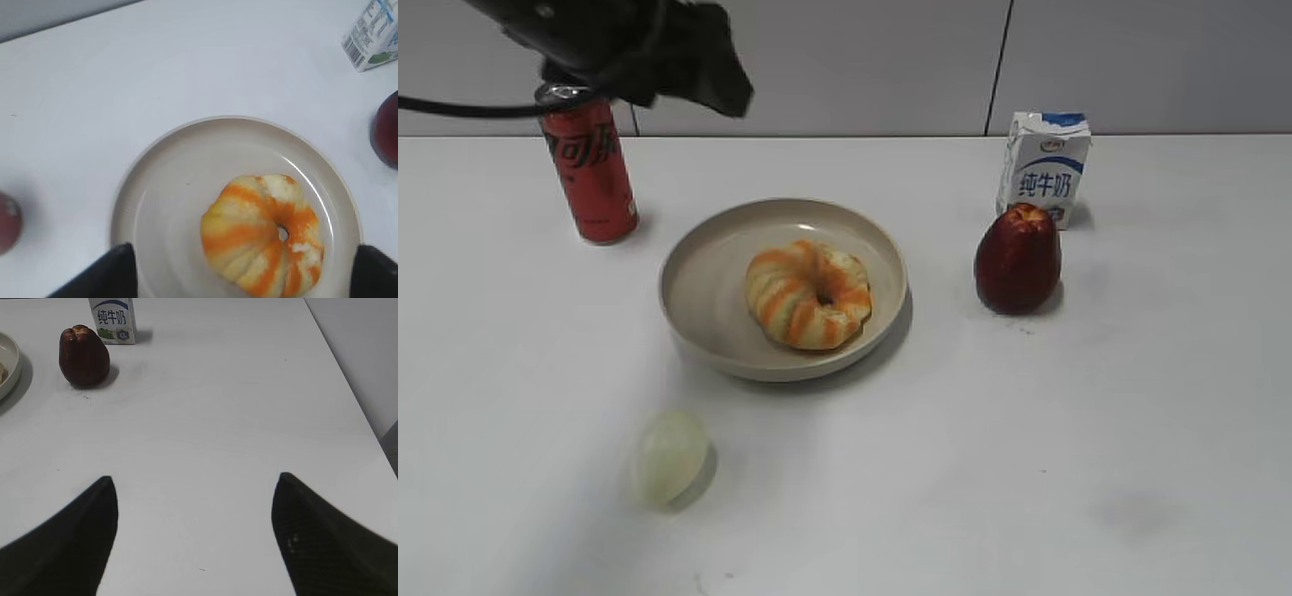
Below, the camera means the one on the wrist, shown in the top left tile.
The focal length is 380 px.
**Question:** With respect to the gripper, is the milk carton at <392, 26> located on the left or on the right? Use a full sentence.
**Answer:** The lateral correction needed for the milk carton at <392, 26> is to the right.

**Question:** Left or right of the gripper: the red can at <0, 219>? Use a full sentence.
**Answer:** In this image, the red can at <0, 219> sits on the gripper's left.

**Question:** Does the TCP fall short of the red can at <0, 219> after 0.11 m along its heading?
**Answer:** Yes.

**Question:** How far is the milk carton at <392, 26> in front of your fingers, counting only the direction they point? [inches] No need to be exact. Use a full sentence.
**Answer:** In the pointing direction, the distance still to close between the jaws and the milk carton at <392, 26> is 12 in.

